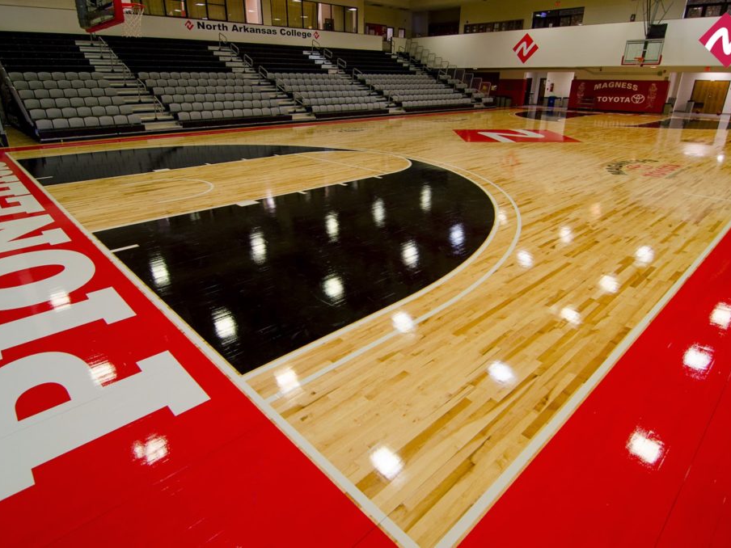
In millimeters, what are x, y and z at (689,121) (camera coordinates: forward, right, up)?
(15310, 10666, 5031)

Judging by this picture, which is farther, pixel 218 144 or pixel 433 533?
pixel 218 144

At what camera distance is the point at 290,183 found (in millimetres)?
6070

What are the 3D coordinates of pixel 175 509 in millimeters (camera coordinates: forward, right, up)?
(1535, -649, -802)

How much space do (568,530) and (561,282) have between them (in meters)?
2.08

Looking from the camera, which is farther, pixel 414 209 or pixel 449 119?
pixel 449 119

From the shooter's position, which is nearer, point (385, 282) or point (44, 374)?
point (44, 374)

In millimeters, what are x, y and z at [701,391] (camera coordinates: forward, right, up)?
(2210, 1596, -559)

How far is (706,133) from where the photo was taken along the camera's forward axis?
1227cm

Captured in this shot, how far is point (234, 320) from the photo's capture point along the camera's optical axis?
2.70 m

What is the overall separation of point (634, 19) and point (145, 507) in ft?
70.9

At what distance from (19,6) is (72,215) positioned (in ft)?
36.8

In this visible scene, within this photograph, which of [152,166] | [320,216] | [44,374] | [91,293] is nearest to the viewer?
[44,374]

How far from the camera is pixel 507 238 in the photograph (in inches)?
162

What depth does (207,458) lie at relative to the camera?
5.69 ft

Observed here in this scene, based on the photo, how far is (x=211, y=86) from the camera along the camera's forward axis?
40.9 feet

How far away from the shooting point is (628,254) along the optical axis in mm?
3831

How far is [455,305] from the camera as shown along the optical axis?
2.92 meters

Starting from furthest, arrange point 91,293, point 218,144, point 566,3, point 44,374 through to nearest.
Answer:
point 566,3 → point 218,144 → point 91,293 → point 44,374

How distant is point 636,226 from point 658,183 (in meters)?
2.55

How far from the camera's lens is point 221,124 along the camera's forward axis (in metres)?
11.7

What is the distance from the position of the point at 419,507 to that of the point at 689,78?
22.9 metres

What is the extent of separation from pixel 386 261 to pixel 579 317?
4.67ft
